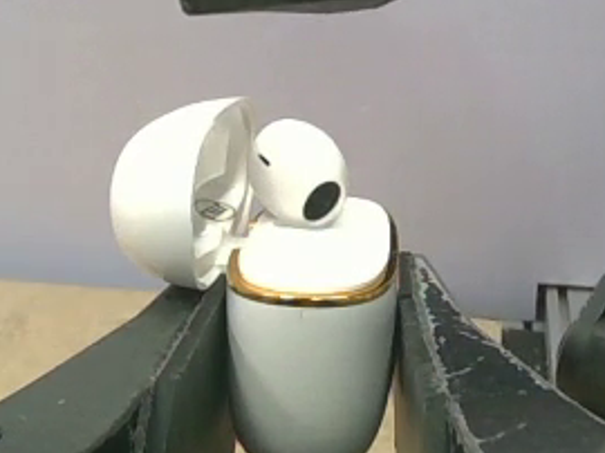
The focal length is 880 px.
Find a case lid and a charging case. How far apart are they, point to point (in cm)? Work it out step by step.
Case lid: at (180, 196), depth ≈ 10.6 cm
Charging case: at (310, 292), depth ≈ 10.6 cm
Gap across the image ≈ 2.0 cm
Depth gap = 10.6 − 10.6 = 0.0 cm
Straight-line distance = √(gap across the image² + depth gap²) = √(2.0² + 0.0²) = 2.0 cm
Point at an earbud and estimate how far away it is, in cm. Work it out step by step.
Location: (299, 164)
Edges: (252, 173), (346, 173)
Apparent size = 346 − 252 = 94 px
Physical size ≈ 1.3 cm
Distance = focal length × physical size ÷ apparent size = 880 × 1.3 ÷ 94 = 12.2 cm
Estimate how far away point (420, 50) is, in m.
0.742
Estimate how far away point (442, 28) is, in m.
0.732
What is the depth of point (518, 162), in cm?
75.8
